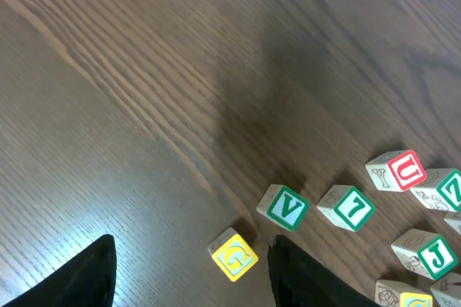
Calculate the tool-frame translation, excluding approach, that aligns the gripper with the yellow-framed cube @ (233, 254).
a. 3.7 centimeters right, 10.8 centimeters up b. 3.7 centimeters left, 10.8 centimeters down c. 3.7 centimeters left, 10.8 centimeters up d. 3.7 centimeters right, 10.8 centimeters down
d
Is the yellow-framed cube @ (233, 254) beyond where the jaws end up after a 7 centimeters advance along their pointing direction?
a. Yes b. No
a
